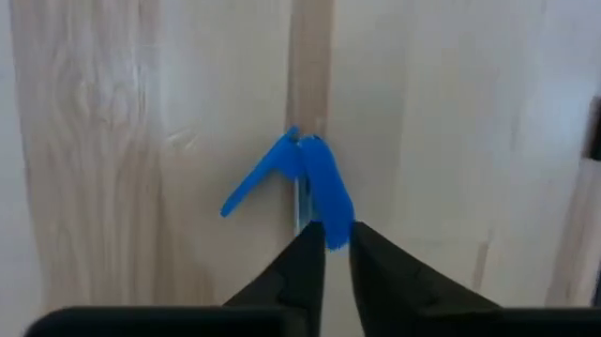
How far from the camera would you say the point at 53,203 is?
0.125 meters

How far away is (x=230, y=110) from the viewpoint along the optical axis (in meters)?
0.123

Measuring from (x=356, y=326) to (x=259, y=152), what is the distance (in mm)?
84

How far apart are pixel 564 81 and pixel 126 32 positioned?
6.29 inches

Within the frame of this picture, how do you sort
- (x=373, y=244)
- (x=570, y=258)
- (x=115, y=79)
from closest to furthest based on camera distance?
(x=373, y=244) → (x=115, y=79) → (x=570, y=258)

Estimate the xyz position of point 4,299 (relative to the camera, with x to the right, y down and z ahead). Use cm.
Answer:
(-11.1, 4.9, 13.0)

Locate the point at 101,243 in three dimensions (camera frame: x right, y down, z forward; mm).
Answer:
(-74, 28, 129)

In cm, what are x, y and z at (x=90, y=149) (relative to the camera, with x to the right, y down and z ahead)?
(-7.4, -0.7, 12.2)

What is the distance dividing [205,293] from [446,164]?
0.107m

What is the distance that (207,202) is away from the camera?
129 millimetres

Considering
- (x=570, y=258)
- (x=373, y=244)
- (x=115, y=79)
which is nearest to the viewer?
(x=373, y=244)

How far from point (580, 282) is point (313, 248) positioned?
141 millimetres

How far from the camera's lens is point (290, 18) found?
0.119 m

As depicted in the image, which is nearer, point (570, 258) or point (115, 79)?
point (115, 79)

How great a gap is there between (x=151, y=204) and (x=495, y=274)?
0.143m

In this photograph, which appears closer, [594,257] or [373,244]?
[373,244]

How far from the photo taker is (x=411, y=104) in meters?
0.128

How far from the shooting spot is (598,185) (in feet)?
0.461

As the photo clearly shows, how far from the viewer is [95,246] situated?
5.08 inches

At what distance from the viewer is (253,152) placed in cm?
12.7

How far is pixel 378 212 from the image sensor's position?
135 mm

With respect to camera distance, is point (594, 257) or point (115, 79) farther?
point (594, 257)

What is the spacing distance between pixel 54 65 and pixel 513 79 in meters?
0.163
